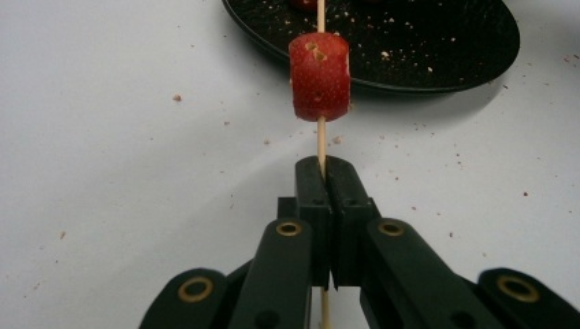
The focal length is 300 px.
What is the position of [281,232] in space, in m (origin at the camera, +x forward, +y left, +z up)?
(0.071, 0.002, -0.016)

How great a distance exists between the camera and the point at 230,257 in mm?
118

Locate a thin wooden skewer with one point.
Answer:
(322,137)

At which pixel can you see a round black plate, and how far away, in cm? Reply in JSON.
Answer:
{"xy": [443, 47], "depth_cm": 19.9}

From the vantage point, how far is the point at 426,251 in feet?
0.204

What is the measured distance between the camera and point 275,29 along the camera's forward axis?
0.595ft

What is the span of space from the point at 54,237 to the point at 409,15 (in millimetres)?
255

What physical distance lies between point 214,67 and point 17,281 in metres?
0.135

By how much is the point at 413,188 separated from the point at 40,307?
0.158 m

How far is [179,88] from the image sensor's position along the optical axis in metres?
0.167

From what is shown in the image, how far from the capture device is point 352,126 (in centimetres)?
16.5

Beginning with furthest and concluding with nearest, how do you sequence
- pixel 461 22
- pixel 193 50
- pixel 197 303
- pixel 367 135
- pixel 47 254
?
pixel 461 22 → pixel 193 50 → pixel 367 135 → pixel 47 254 → pixel 197 303

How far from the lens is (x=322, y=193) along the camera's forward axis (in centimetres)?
8.3

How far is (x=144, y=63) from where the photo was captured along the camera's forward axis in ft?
0.576

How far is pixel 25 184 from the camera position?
0.126 meters

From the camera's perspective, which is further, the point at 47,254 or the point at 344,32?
the point at 344,32

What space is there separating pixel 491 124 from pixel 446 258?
0.099 metres

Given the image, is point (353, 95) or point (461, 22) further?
point (461, 22)

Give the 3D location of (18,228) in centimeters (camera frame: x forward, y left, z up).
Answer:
(11.6, 10.7, -2.5)
